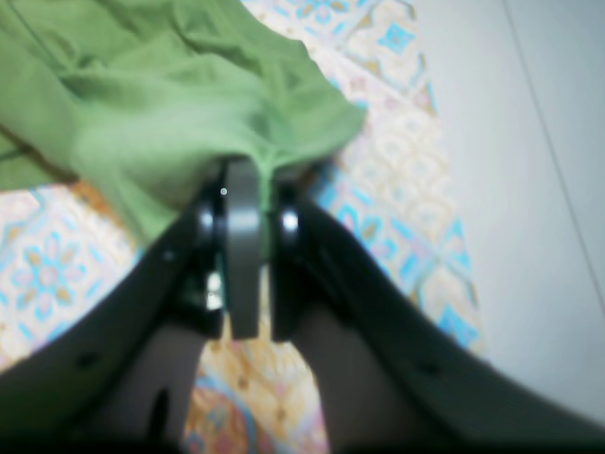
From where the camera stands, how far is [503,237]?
330mm

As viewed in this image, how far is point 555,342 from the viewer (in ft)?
1.01

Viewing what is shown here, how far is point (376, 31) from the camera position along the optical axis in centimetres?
38.7

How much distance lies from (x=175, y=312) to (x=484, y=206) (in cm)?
31.0

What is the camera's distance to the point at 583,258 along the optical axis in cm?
32.7

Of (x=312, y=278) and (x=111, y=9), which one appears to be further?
(x=111, y=9)

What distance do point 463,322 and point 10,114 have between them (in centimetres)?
38.5

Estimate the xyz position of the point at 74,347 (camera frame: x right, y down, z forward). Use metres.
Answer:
(-0.033, 0.017, 0.057)

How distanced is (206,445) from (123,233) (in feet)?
0.56

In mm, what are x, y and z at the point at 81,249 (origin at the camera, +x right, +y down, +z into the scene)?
(-182, 19, 327)

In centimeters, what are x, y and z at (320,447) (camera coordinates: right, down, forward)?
(1.1, 14.7, 28.7)

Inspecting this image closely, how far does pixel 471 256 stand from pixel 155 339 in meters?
0.30

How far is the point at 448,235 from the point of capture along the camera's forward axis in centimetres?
33.0

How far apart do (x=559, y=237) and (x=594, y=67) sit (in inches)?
6.27

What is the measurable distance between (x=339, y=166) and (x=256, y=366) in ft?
0.55

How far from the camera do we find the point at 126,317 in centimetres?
6.4

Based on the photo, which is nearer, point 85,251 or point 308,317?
point 308,317

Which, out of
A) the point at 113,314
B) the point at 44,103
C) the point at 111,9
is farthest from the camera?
the point at 111,9

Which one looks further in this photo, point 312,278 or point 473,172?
point 473,172

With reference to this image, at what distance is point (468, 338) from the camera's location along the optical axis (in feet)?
1.01

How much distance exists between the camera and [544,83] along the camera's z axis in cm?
37.0

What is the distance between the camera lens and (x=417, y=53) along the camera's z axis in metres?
0.38

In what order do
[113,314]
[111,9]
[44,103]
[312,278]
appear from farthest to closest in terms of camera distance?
[111,9], [44,103], [312,278], [113,314]
